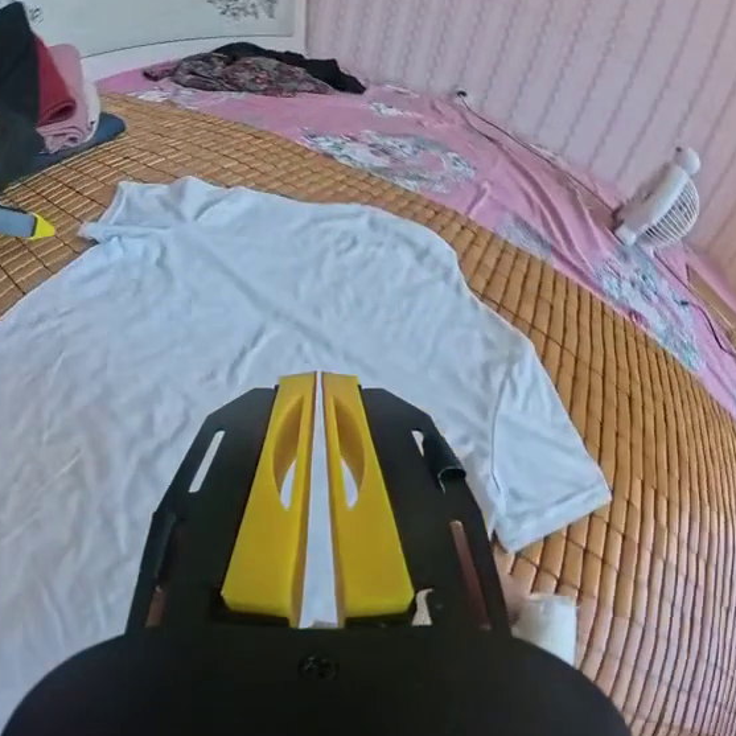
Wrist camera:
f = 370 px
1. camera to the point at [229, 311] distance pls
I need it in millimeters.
The point at [229, 311] lies at roughly 315 mm from the camera.
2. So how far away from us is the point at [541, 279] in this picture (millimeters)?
The range from the camera to the point at [541, 279] is 504 mm.
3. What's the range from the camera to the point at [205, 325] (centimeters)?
The distance from the camera to the point at [205, 325] is 29.6 cm.
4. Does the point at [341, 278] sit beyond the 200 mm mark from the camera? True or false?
true
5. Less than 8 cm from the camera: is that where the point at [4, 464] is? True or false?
false
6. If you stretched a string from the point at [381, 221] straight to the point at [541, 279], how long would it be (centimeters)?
Measured point to point, the point at [381, 221] and the point at [541, 279] are 24.6 cm apart.
